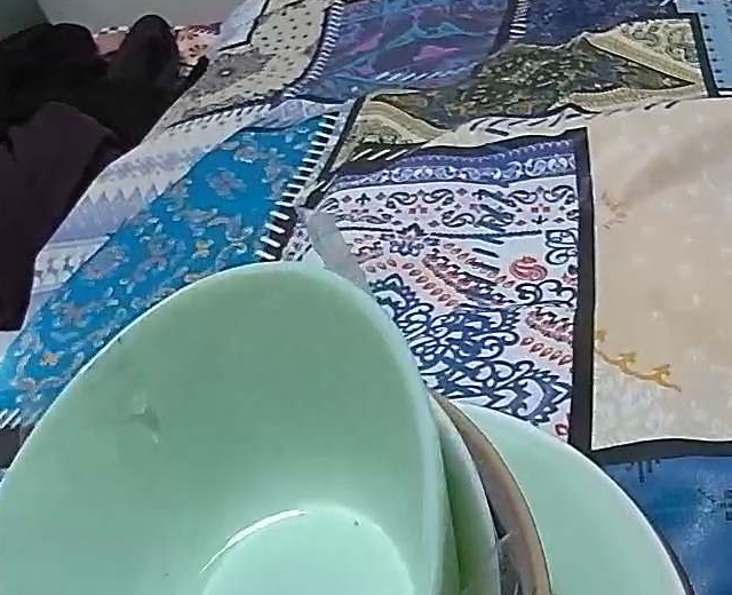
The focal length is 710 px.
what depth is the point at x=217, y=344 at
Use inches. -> roughly 6 inches
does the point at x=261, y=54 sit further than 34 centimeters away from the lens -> yep
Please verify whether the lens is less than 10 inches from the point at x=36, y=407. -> nope
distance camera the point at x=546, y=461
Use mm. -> roughly 169 millimeters
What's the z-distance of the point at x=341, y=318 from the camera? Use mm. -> roughly 128 millimeters
